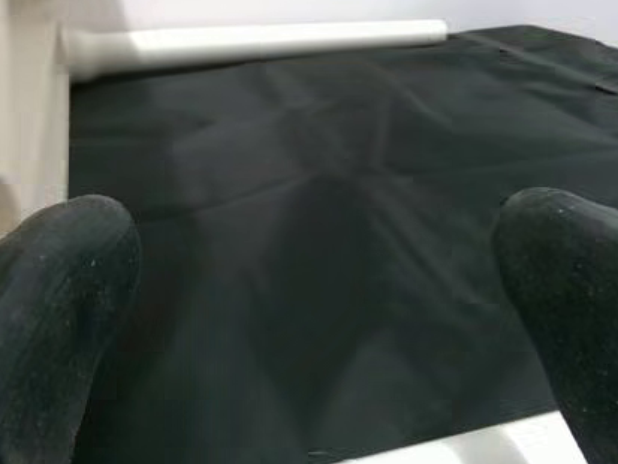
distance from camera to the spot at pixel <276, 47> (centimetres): 54.4
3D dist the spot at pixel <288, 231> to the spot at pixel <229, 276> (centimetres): 4.3
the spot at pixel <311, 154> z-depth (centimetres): 35.9
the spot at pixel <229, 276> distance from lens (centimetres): 25.2
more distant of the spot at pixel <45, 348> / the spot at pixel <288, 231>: spot at pixel <288, 231>
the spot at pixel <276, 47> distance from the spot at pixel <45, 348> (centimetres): 51.3
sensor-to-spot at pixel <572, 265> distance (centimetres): 8.3
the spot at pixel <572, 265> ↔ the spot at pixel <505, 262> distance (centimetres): 2.0
